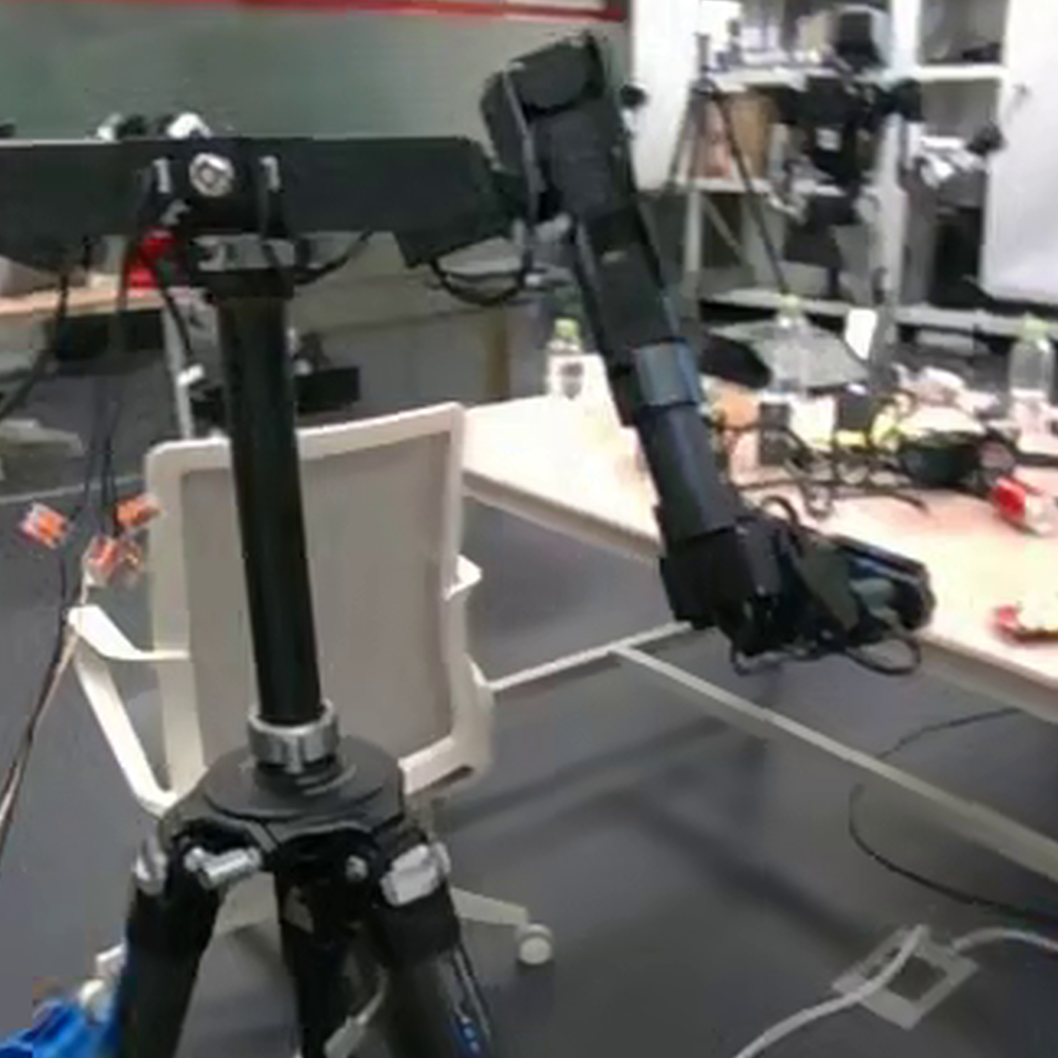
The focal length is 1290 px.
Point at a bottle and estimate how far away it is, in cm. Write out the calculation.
Location: (1030, 383)
Edge pixels: (1030, 318), (1030, 435)
Apparent size = 435 - 318 = 117 px
True size ≈ 19.4 cm
Depth = focal length × true size / apparent size = 1290 × 19.4 / 117 = 213.9 cm
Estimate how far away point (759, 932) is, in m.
2.165
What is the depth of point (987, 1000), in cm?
198.2
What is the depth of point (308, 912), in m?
0.662
